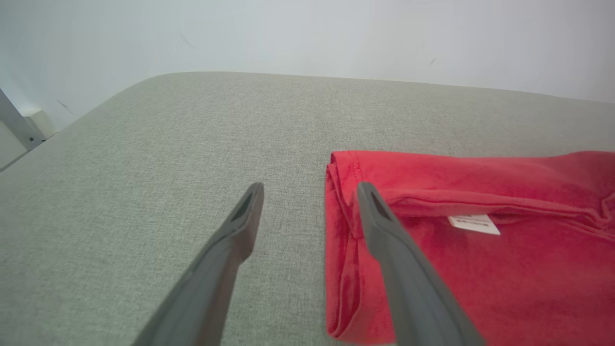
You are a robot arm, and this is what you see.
Measured from the camera, pixel x=297, y=150 sits behind pixel x=372, y=299 by 10 centimeters.
Pixel x=89, y=149 has a depth from the camera of 23 centimeters.
A straight line from pixel x=457, y=60 to pixel x=372, y=299 would be 63 centimeters long.
From the viewpoint of this photo, pixel x=451, y=196 is 15 centimeters away.
Relative to the camera, pixel x=345, y=279 sits at a depth of 13 centimeters.
